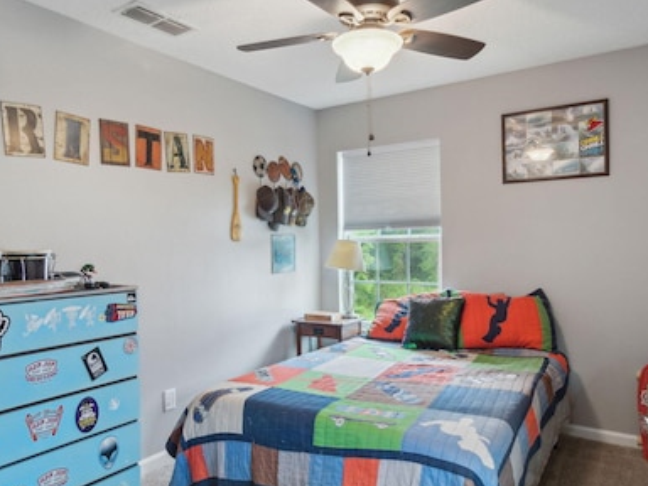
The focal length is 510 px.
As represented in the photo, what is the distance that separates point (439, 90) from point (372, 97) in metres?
0.56

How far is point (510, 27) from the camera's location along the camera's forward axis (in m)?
2.83

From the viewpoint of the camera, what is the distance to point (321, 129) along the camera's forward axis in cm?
455

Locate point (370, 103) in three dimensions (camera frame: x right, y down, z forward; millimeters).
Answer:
(383, -1174, 4266)

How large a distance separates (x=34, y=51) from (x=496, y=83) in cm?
295

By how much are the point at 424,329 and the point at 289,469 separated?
1587 millimetres

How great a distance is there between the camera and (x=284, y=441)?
219 cm

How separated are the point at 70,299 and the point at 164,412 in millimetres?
1231

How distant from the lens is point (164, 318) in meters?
3.10

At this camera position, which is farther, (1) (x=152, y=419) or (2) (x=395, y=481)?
(1) (x=152, y=419)

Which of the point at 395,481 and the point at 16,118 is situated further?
the point at 16,118

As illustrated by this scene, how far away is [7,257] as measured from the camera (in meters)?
2.11

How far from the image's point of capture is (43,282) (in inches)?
83.0

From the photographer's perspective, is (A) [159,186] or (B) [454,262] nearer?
(A) [159,186]

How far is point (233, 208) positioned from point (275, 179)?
539 mm

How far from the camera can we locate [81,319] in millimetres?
2201

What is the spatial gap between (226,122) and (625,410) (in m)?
3.25

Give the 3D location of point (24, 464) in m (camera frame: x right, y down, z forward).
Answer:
(-1.19, 0.88, 1.99)

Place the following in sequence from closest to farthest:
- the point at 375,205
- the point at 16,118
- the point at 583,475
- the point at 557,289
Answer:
1. the point at 16,118
2. the point at 583,475
3. the point at 557,289
4. the point at 375,205

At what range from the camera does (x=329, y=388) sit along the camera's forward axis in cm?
255

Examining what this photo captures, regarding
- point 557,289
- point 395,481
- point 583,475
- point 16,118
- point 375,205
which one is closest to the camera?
point 395,481

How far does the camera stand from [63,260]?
2.57 metres

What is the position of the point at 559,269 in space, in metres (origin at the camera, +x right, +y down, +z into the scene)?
(1.60, 0.18, 3.52)
